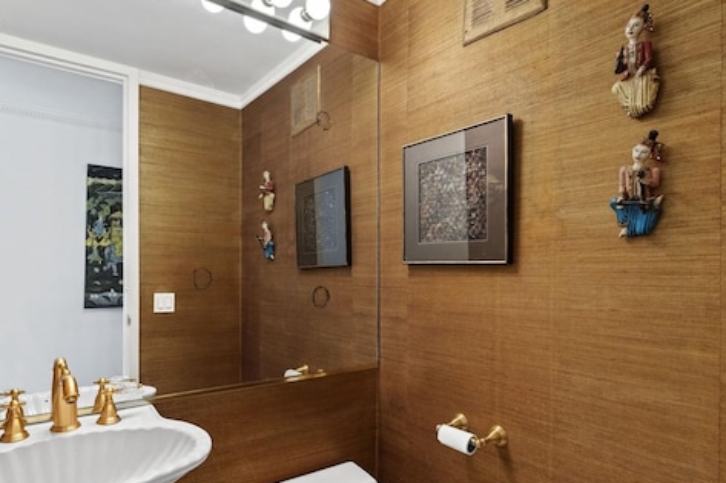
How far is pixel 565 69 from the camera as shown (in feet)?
4.31

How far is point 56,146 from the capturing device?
1.31 m

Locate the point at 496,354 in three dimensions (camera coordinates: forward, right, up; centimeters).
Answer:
(144, 41, -35)

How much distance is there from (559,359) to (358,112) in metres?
1.21

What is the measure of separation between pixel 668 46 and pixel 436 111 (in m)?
0.70

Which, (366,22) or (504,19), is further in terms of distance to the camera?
(366,22)

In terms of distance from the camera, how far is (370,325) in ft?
6.18

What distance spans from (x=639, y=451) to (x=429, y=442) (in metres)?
0.70

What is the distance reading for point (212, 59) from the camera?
64.3 inches

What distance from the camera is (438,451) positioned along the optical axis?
1602mm

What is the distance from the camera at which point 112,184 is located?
1.40 meters

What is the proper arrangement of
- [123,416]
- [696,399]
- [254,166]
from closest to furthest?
[696,399] < [123,416] < [254,166]

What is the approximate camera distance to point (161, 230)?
150 centimetres

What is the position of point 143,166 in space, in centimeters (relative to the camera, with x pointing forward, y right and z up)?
(147, -70, 24)

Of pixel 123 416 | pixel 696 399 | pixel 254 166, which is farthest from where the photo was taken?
pixel 254 166

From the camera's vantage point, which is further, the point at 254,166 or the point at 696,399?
the point at 254,166

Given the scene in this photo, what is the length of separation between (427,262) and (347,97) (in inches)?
30.5

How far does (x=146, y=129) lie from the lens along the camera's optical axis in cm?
148

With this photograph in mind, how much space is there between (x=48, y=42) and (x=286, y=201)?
0.87 m

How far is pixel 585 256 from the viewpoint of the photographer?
124cm

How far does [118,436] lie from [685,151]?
5.00 feet

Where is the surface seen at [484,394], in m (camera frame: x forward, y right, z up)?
(1.47, 0.38, -0.49)

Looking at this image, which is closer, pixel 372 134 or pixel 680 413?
pixel 680 413
